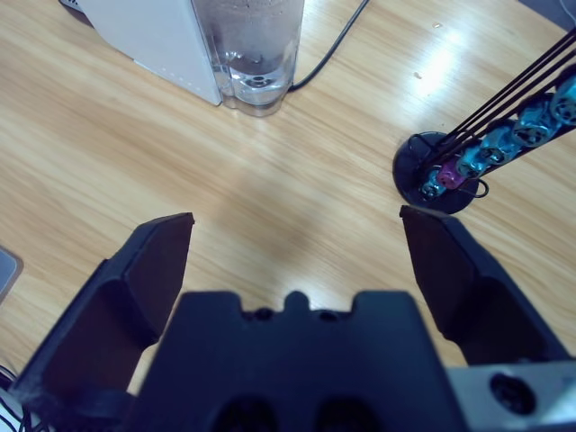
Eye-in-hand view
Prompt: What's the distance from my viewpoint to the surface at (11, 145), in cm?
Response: 30.8 cm from the camera.

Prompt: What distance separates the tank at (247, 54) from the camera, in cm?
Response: Depth: 24.3 cm.

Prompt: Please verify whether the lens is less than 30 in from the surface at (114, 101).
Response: yes

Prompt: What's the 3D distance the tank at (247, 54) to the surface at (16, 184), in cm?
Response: My estimate is 30.7 cm.

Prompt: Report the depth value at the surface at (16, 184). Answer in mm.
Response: That's 301 mm.

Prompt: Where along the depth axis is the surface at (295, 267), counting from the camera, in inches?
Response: The camera is 12.3 in from the surface at (295, 267).

